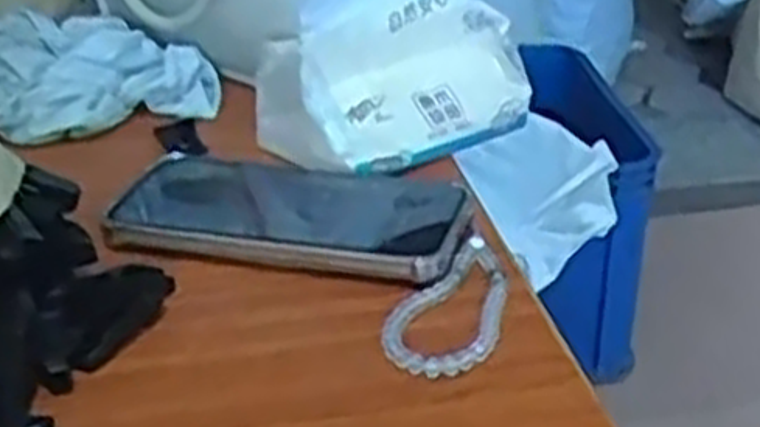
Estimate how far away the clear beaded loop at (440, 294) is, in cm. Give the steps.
Edge pixels: (393, 365), (501, 264)
Physical size ≈ 6.6 cm
Size in pixels = sqrt((501 - 393)^2 + (365 - 264)^2) = 148 px
Focal length ≈ 1210 px
Distance = focal length * physical size / size in pixels = 1210 * 6.6 / 148 = 54.0 cm
